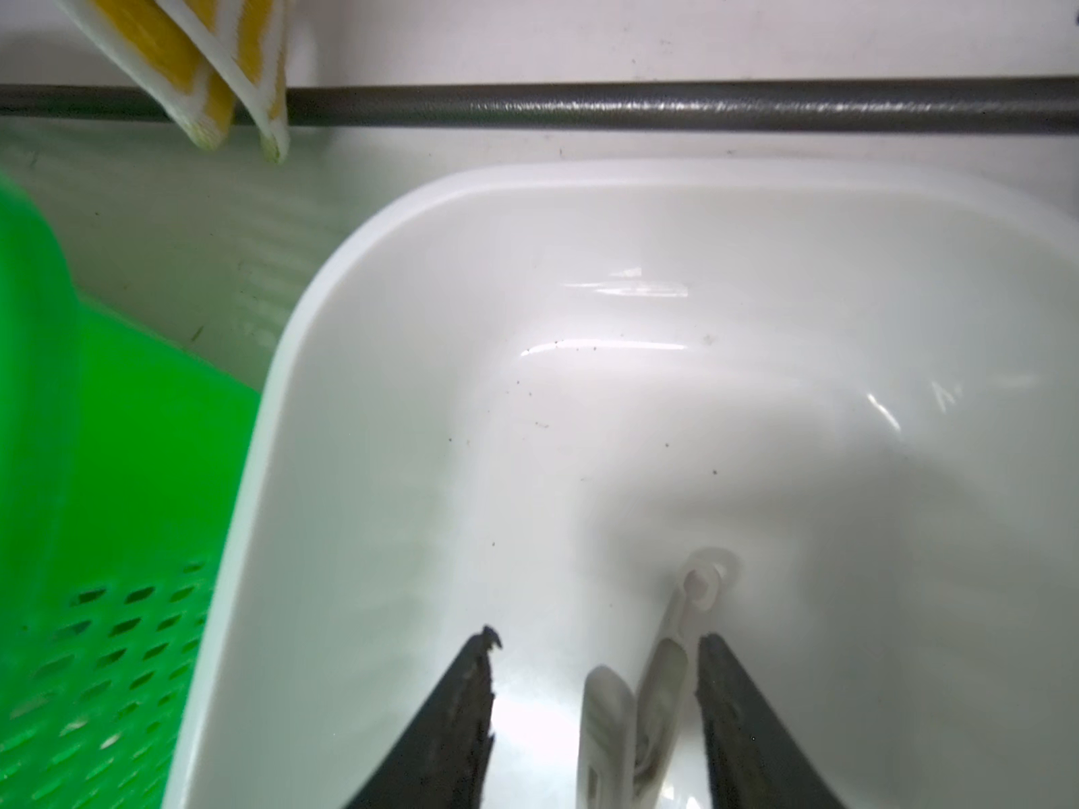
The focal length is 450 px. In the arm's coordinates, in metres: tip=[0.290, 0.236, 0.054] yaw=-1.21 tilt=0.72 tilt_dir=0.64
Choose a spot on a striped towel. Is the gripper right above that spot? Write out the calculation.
Striped towel: at (203, 52)
Spot straight below the gripper: (628, 615)
Gap right in the picture ~ -0.107 m
Gap up in the picture ~ 0.143 m
Picture right, in the arm's axes = (cos(yaw), sin(yaw)) = (cos(-1.21), sin(-1.21)) = (0.353, -0.936)
Picture up, in the arm's axes = (-sin(yaw), cos(yaw)) = (0.936, 0.353)
Move = gap right * picture right + gap up * picture up = -0.107 * (0.353, -0.936) + 0.143 * (0.936, 0.353) = (0.096, 0.151) m
Goal = tip + move = (0.290, 0.236) + (0.096, 0.151) = (0.386, 0.387) m
Length of the move = sqrt(0.096**2 + 0.151**2) = 0.179 m
Lined up (within 0.02 m)? 0.179 >= 0.02, so no
